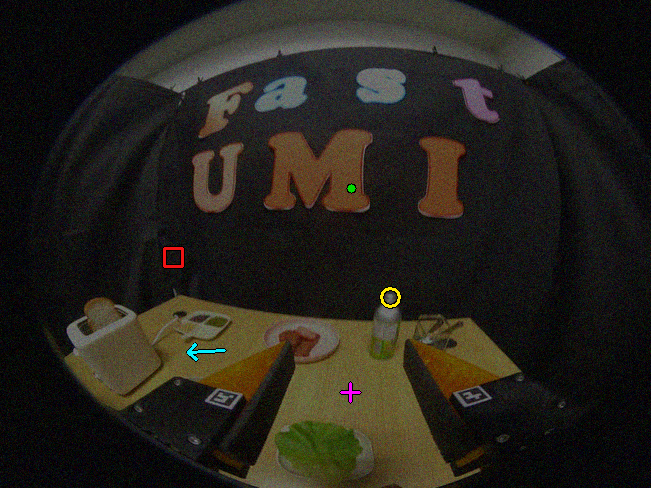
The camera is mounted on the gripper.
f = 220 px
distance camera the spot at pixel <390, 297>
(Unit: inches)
16.9 inches
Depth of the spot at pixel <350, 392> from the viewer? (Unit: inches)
13.0 inches
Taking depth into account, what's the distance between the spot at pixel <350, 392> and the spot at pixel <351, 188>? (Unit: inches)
26.2 inches
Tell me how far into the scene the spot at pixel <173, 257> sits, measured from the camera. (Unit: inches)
39.4 inches
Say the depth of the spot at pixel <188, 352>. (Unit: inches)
16.4 inches
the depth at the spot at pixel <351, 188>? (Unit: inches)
28.3 inches
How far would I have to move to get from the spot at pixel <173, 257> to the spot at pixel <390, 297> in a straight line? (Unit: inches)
44.0 inches
